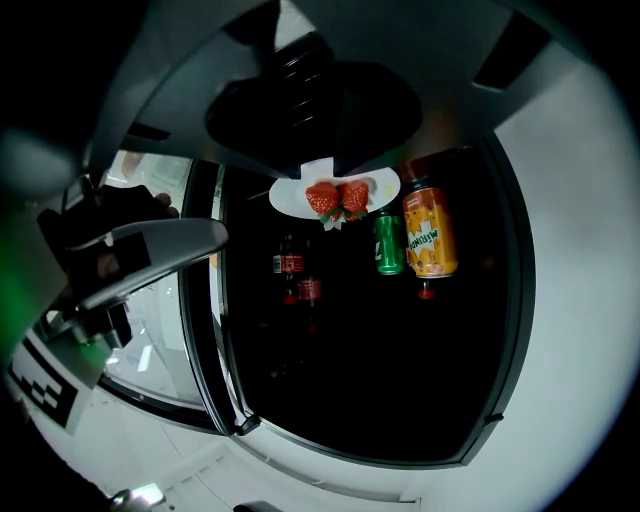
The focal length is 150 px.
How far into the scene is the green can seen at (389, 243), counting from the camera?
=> Its depth is about 262 mm.
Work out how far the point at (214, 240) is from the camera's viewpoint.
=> Roughly 88 mm from the viewpoint.
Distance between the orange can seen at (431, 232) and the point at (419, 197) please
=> I'd say 47 mm.
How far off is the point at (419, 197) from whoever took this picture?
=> That's 161 mm.
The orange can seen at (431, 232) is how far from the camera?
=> It's 152 mm away.
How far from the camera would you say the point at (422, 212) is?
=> That's 159 mm.
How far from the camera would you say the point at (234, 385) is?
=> Depth: 193 mm.
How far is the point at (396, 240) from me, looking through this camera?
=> Close to 259 mm.
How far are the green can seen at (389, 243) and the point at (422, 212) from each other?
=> Straight line: 108 mm.
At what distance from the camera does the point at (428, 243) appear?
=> Roughly 155 mm from the viewpoint.
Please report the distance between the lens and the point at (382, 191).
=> Depth: 157 mm.
